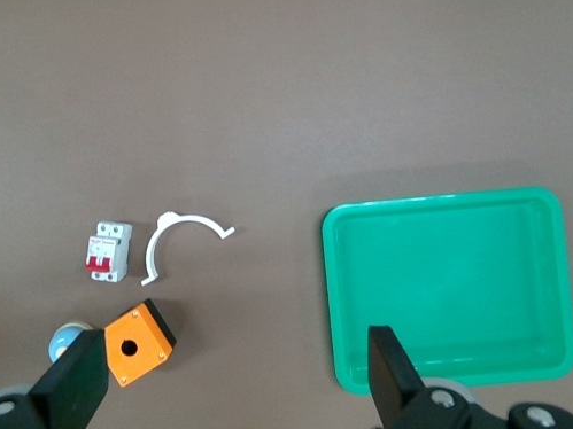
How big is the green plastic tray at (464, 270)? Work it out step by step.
Actual span ~ 33.3 cm
Edges: (328, 302), (568, 280)
Apparent span = sqrt((568 - 328)**2 + (302 - 280)**2) = 241 px
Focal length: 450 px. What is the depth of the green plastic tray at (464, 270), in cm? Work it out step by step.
Depth = focal length * actual span / apparent span = 450 * 33.3 / 241 = 62.2 cm
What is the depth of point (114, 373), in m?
0.580
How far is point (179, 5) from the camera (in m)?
0.648
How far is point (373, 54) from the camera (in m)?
0.640
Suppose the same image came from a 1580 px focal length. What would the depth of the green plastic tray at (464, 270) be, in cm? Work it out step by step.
Depth = focal length * actual span / apparent span = 1580 * 33.3 / 241 = 218.3 cm
